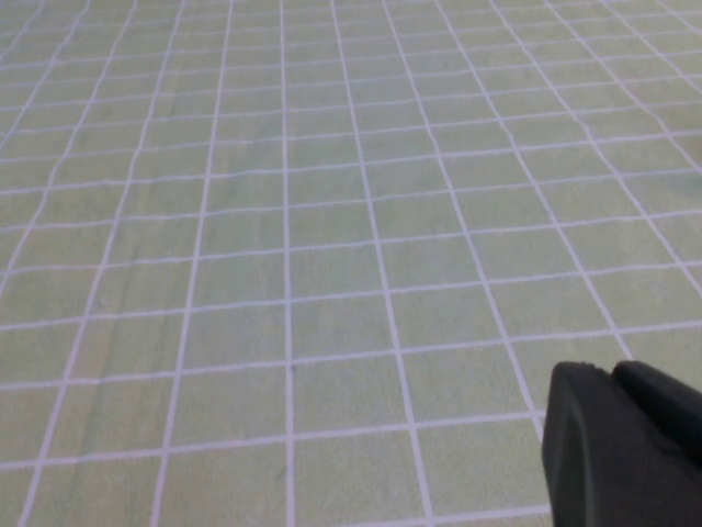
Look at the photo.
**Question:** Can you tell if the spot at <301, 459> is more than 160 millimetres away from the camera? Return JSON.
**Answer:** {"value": true}

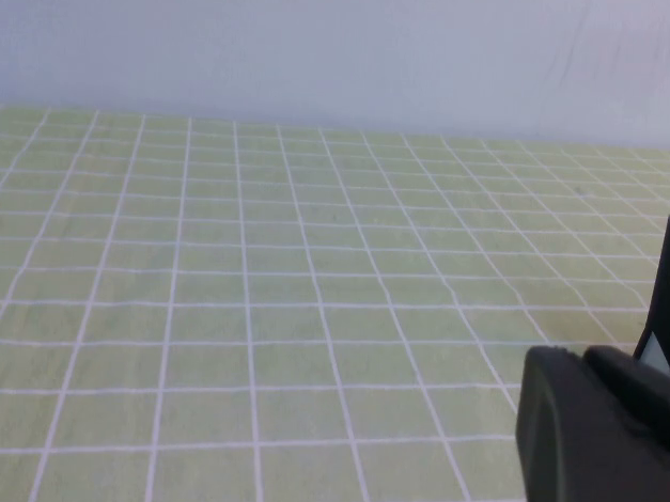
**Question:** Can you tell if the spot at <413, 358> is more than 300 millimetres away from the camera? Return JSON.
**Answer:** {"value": true}

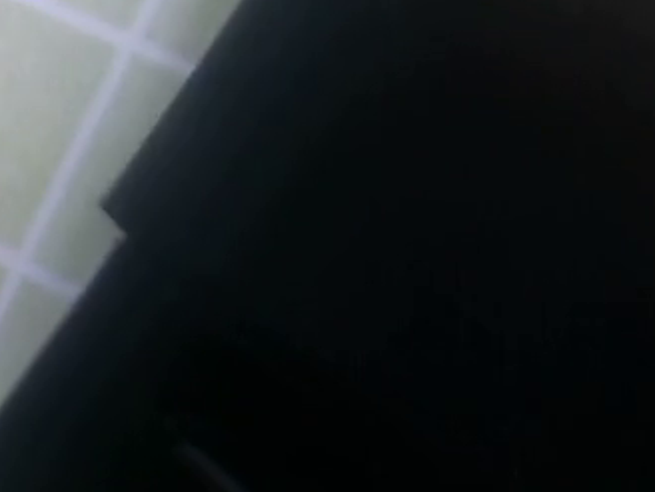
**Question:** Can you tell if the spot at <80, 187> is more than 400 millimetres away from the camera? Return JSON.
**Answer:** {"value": false}

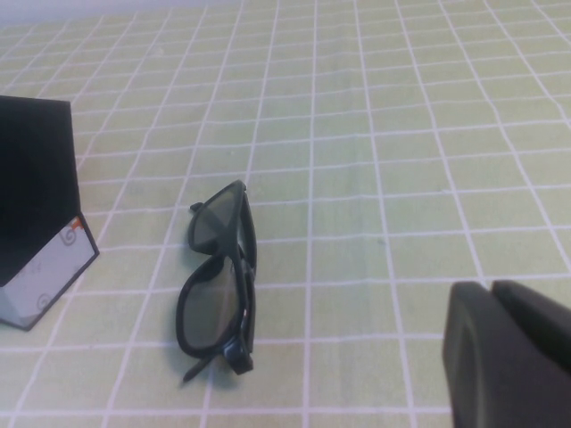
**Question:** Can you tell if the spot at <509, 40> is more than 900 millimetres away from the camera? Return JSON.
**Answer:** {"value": false}

